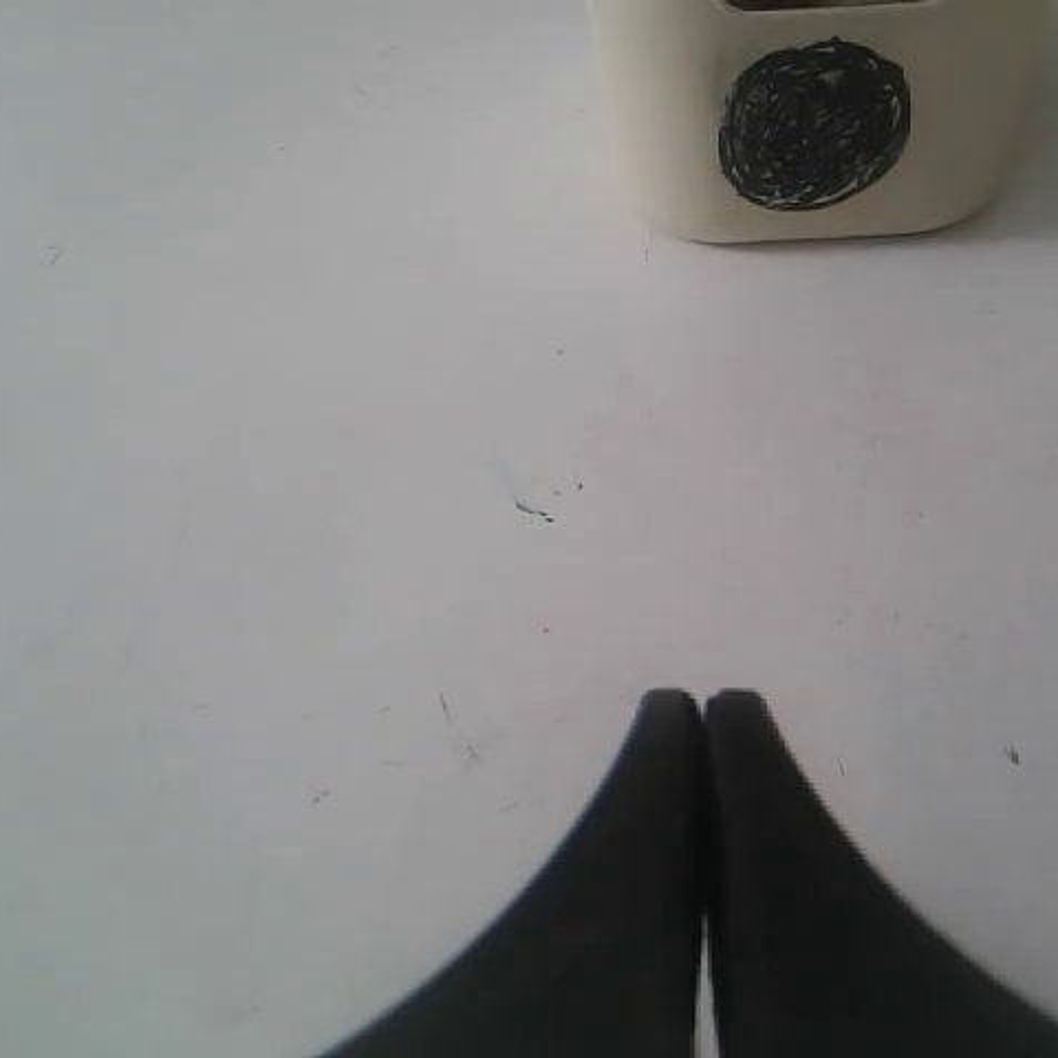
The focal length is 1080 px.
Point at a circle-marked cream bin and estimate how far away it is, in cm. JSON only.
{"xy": [825, 120], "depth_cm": 38.2}
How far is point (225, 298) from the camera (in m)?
0.415
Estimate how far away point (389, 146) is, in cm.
50.3
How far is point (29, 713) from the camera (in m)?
0.276
